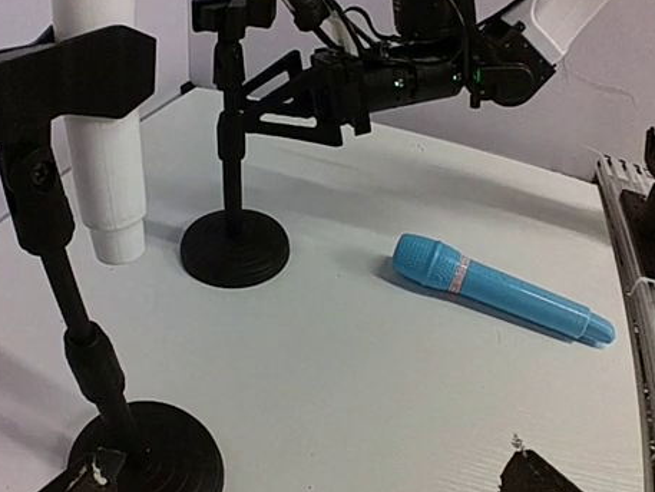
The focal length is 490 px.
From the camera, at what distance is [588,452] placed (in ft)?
1.09

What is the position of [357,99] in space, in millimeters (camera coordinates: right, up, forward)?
(25, 117, 379)

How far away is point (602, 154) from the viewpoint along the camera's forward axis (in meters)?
0.71

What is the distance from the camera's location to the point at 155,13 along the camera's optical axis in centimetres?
70.4

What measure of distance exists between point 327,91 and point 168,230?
24.6 cm

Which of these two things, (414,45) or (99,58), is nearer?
(99,58)

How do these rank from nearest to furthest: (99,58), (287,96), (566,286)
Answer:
(99,58), (287,96), (566,286)

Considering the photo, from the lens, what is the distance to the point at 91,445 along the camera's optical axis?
290 millimetres

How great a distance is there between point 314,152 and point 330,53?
0.29 meters

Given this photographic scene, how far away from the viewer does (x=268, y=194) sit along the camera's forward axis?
576mm

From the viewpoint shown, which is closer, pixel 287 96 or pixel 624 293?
pixel 287 96

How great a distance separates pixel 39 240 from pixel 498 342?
15.09 inches

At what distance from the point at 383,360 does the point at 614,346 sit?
0.24 metres

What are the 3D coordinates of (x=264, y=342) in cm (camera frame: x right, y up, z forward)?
(-5.3, -8.1, 40.3)

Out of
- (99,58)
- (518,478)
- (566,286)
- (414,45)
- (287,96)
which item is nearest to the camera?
(518,478)

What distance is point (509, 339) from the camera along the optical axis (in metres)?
0.43

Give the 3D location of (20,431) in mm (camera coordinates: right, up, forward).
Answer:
(-232, -143, 303)

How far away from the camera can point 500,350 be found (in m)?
0.41

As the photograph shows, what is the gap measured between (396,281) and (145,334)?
0.790ft

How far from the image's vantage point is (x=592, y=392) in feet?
1.25

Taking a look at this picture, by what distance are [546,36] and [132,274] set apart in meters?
0.45

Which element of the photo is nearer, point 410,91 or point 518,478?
point 518,478

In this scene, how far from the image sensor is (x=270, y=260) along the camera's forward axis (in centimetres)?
46.6
